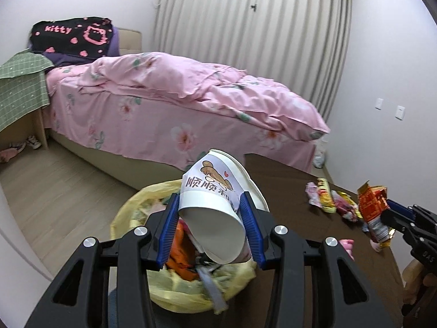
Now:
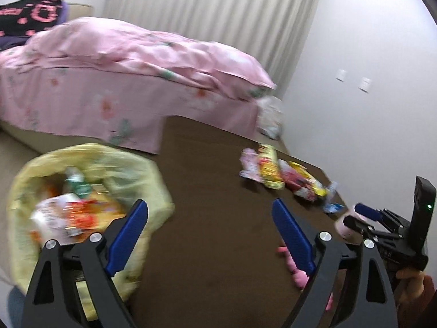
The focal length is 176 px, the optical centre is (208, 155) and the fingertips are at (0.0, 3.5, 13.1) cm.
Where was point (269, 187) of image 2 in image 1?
[326, 211]
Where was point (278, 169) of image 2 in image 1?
[331, 197]
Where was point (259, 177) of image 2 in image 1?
[319, 204]
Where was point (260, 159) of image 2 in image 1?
[319, 191]
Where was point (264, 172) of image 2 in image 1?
[323, 200]
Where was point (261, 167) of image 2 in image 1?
[320, 197]
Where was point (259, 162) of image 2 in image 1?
[319, 193]
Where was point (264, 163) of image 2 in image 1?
[322, 194]
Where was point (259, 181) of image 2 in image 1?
[319, 207]
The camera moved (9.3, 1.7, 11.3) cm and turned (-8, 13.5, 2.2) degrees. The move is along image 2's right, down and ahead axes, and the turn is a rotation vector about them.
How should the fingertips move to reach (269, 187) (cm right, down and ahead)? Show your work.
Match in image 1: (326, 211)
Lens distortion: too large to triangulate
Depth by eye ≈ 31.3 cm
Right of the camera ≈ 11.4 cm
Down from the camera ≈ 5.9 cm
Offset = (right, down, depth) - fingertips = (11.4, 5.9, 31.3) - (0.0, 3.5, 13.1) = (11.4, 2.4, 18.2) cm
Between the fingers? no
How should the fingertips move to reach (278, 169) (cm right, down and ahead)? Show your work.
Match in image 1: (331, 197)
Lens distortion: too large to triangulate
Depth by eye ≈ 35.3 cm
Right of the camera ≈ 14.7 cm
Down from the camera ≈ 2.8 cm
Offset = (right, down, depth) - fingertips = (14.7, 2.8, 35.3) - (0.0, 3.5, 13.1) = (14.7, -0.7, 22.2) cm
Between the fingers? no
